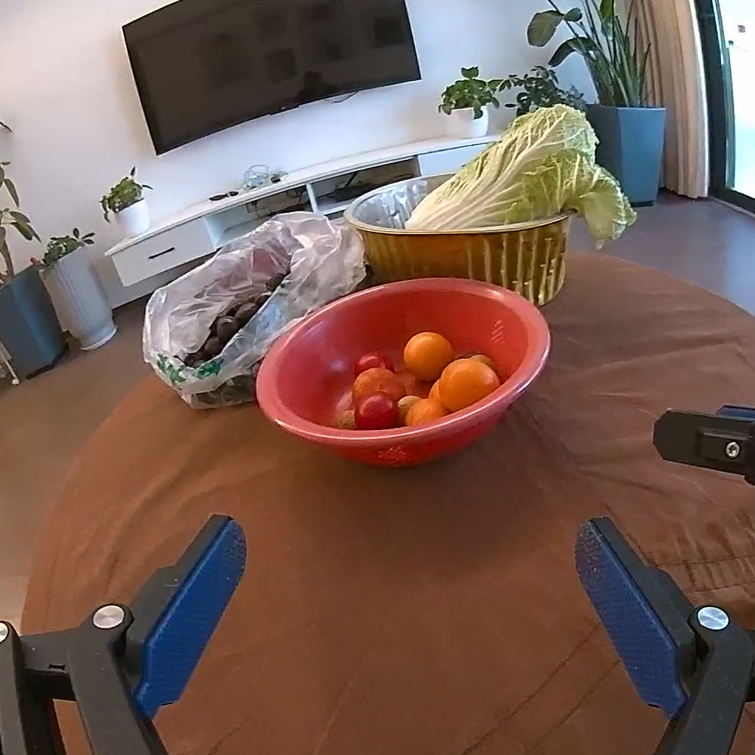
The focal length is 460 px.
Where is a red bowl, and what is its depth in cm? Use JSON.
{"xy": [497, 328], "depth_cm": 33.4}
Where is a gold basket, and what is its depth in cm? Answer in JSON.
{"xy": [497, 258], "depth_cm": 36.6}
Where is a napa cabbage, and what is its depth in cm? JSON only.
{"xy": [534, 170], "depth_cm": 33.9}
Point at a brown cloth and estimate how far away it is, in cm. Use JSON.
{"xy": [423, 590], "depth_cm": 21.6}
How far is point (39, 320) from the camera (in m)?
1.757
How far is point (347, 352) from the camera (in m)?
0.364
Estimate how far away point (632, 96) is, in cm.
165.5
